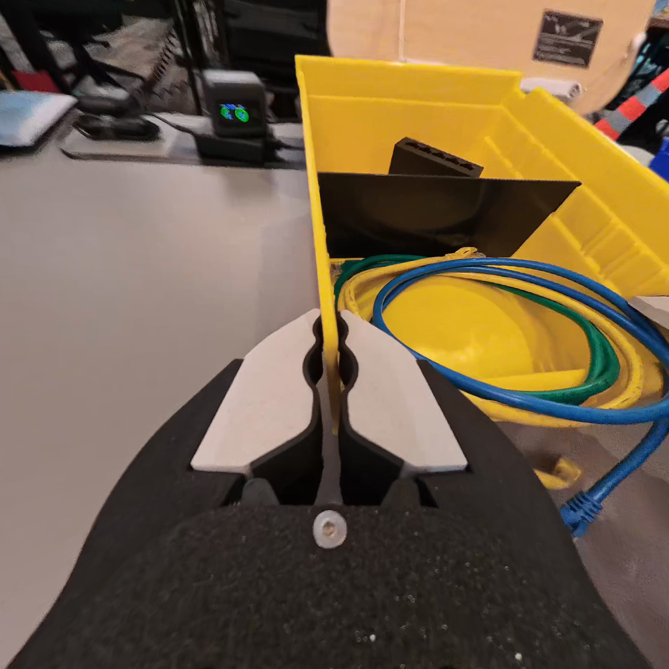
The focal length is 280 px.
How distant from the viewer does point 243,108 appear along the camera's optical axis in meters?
0.375

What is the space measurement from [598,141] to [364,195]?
17.1 cm

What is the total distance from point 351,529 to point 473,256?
0.261m

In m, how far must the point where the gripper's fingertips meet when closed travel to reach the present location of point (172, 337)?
0.159

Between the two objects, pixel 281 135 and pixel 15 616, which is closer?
pixel 15 616

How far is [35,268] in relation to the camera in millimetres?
259

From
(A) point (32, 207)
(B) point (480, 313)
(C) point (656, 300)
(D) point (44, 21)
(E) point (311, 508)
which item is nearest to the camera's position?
(E) point (311, 508)

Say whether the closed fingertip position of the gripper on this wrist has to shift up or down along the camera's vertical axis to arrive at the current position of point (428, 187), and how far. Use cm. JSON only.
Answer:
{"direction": "up", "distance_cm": 9.5}

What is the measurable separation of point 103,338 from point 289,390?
8.76 inches

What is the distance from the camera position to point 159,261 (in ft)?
0.918

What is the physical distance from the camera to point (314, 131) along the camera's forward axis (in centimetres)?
27.3

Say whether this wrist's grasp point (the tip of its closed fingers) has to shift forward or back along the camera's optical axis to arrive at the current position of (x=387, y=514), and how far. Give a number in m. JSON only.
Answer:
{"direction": "back", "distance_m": 0.092}

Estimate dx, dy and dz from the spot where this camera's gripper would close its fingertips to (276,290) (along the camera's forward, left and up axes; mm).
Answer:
(129, 54, 32)

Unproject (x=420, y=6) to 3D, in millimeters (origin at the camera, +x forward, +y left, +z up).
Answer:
(277, -85, 324)

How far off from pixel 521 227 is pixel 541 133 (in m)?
0.085

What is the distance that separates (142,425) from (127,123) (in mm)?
450

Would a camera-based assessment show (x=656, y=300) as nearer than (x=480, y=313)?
Yes

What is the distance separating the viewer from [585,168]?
0.681ft

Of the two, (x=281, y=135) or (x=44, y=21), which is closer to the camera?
(x=281, y=135)

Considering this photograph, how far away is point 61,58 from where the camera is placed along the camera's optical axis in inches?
82.37

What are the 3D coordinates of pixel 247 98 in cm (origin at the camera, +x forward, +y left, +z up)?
(36.8, 11.4, 30.9)

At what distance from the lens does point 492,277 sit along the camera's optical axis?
0.233 m

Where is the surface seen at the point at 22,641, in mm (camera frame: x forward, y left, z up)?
(129, 143, -141)

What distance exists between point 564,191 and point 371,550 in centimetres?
27.6

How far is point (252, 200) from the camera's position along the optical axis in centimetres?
35.7

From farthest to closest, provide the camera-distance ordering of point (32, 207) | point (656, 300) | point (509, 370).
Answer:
point (32, 207) → point (509, 370) → point (656, 300)

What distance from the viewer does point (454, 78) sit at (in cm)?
25.7
